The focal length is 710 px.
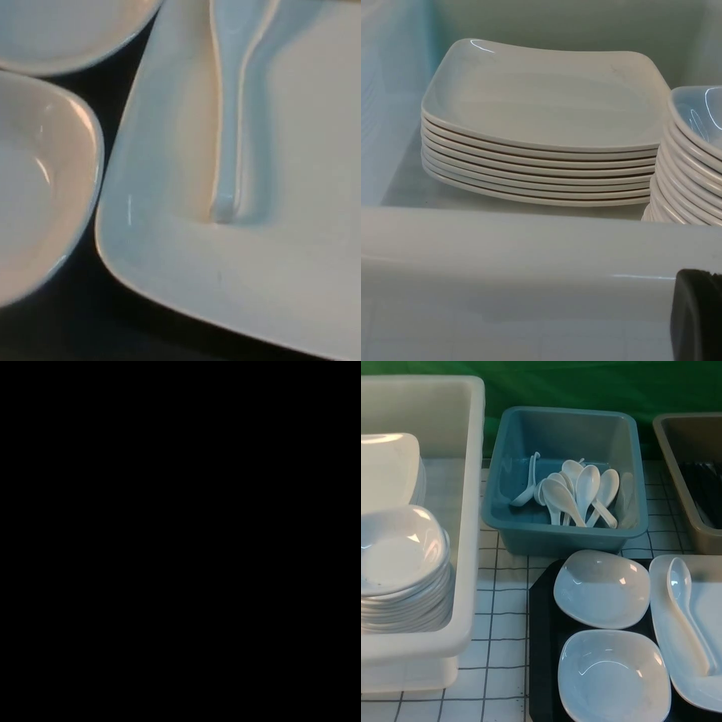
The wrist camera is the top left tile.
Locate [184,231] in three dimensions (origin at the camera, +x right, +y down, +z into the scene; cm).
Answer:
(0.2, 2.5, 34.5)

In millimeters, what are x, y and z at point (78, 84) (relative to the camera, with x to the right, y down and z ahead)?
(-56, -52, 390)

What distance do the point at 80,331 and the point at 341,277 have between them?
12.3 cm

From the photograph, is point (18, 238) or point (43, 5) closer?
point (18, 238)

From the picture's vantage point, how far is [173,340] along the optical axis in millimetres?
322

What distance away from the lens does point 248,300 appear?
32.7 cm

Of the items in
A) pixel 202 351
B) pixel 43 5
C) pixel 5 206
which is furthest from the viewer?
pixel 43 5

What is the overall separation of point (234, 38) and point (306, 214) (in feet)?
0.366

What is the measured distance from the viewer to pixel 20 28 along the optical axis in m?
0.405

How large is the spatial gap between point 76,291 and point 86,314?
13mm

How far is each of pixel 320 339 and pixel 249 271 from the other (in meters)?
0.045

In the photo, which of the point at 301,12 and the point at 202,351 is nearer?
the point at 202,351

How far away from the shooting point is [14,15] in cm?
40.9

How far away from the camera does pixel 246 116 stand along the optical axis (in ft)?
1.224

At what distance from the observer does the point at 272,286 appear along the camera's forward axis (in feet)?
1.079

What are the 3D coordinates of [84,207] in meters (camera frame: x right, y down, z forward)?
(-0.045, 0.013, 0.330)

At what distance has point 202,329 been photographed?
324 mm

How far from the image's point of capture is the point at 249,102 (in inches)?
14.81

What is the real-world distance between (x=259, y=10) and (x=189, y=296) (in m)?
0.170

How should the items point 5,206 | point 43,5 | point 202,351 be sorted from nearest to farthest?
point 202,351 → point 5,206 → point 43,5

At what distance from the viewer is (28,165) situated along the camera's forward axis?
370 mm

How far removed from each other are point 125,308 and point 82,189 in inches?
2.35

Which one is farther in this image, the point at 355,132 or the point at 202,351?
the point at 355,132
